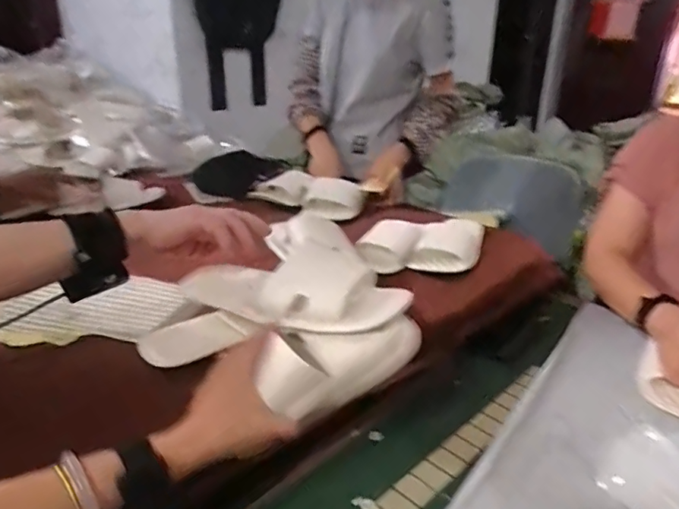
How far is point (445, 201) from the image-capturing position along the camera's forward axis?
5.699ft

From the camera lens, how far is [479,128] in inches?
80.89

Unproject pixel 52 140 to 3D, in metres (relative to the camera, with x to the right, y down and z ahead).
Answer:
(-0.865, -0.342, 1.588)

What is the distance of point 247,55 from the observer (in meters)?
2.09

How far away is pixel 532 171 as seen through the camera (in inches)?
64.28

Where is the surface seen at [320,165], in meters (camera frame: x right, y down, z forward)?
(-0.045, -0.213, 1.272)

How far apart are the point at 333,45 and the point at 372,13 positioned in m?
0.12

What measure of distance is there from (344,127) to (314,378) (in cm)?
87.9

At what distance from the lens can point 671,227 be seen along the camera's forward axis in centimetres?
94.0

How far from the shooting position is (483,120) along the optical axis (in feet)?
6.97

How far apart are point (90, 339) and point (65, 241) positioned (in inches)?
7.24

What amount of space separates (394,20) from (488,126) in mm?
1040

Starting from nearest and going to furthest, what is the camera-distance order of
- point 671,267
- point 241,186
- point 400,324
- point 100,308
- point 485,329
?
point 400,324, point 100,308, point 485,329, point 671,267, point 241,186

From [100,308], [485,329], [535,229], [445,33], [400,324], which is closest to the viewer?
[400,324]

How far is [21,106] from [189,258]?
1601 mm

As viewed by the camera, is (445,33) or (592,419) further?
(445,33)

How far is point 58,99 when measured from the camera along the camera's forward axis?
175.6 cm

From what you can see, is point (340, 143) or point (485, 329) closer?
point (485, 329)

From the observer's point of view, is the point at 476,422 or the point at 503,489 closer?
the point at 503,489

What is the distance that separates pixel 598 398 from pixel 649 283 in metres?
0.36

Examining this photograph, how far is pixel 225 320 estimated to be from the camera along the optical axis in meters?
0.71

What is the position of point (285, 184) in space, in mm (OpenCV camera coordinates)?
(-124, -161, 1208)

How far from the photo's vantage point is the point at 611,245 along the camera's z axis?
99.4 centimetres
